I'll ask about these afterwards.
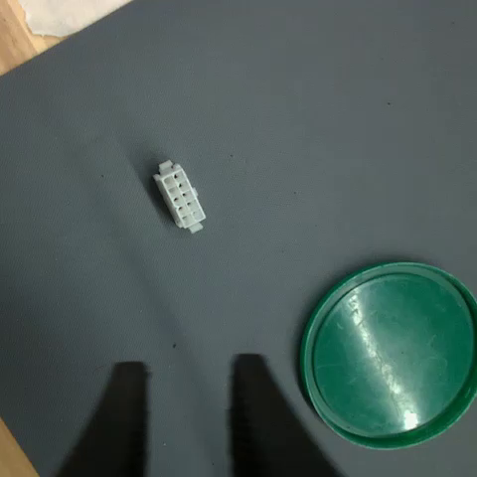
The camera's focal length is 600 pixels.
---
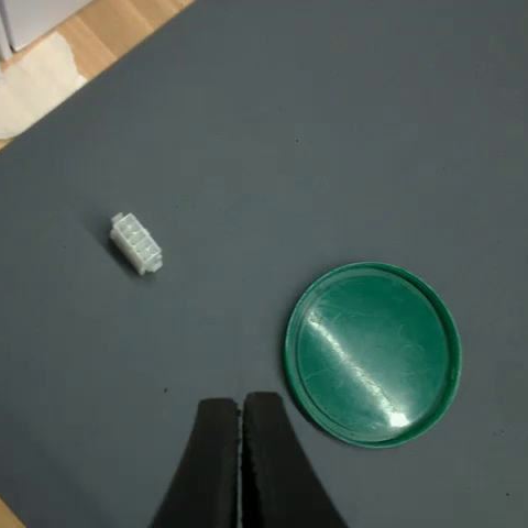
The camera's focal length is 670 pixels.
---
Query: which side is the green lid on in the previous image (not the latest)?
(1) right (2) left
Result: 1
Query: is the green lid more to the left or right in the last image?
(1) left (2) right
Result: 2
